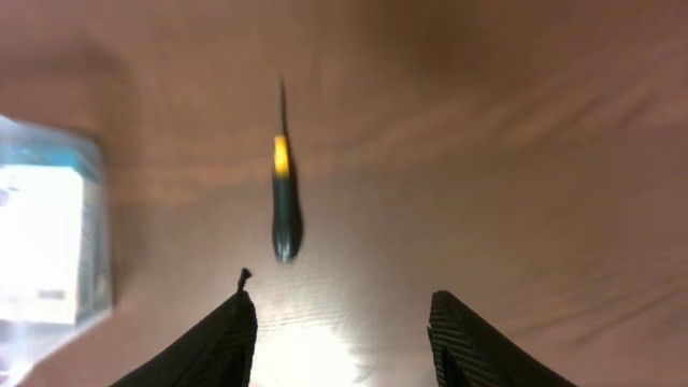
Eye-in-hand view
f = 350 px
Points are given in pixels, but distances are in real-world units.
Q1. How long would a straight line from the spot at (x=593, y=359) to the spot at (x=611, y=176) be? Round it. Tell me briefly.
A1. Roughly 15 centimeters.

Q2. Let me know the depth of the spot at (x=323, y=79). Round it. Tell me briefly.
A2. Estimated at 29 centimeters.

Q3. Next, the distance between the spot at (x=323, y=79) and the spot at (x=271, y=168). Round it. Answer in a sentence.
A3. It comes to 9 centimeters.

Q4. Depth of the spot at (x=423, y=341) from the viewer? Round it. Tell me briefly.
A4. Somewhere near 29 centimeters.

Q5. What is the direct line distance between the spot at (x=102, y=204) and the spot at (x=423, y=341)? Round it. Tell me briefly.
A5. About 30 centimeters.

